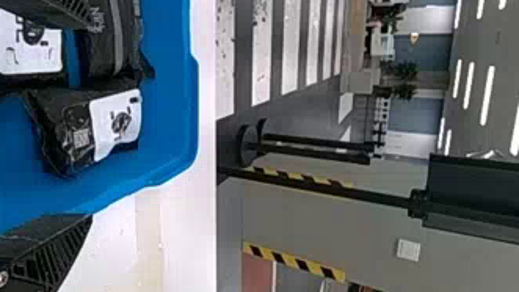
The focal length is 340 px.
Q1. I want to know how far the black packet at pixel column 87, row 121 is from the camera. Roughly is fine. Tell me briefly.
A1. The depth is 280 mm.

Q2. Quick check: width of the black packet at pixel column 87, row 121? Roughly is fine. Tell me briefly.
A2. The black packet at pixel column 87, row 121: about 63 mm.

